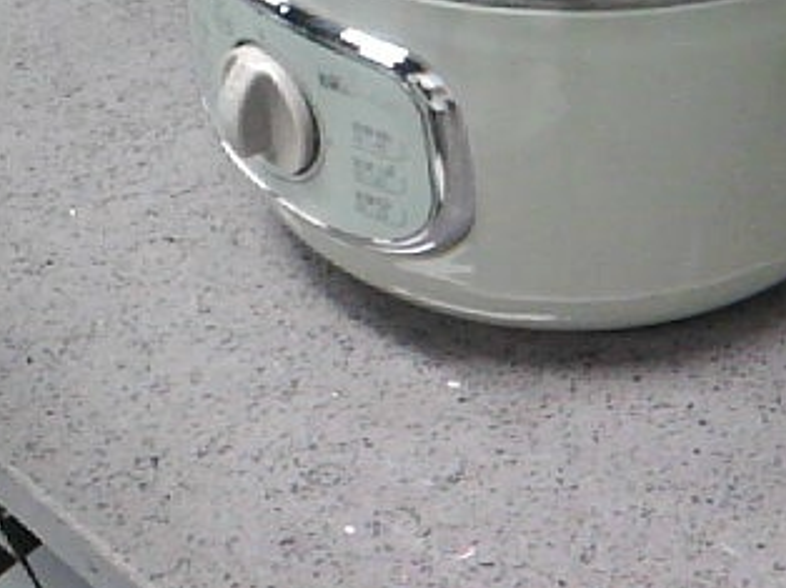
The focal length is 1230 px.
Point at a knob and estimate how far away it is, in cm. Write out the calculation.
Location: (261, 108)
Endpoints: (221, 72), (311, 162)
Size in pixels = √((311 − 221)² + (162 − 72)²) = 127 px
True size ≈ 3.8 cm
Distance from the camera = focal length × true size / size in pixels = 1230 × 3.8 / 127 = 36.8 cm
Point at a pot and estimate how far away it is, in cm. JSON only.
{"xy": [539, 146], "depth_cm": 33.1}
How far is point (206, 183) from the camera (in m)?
0.468
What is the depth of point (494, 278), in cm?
36.9
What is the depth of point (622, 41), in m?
0.308
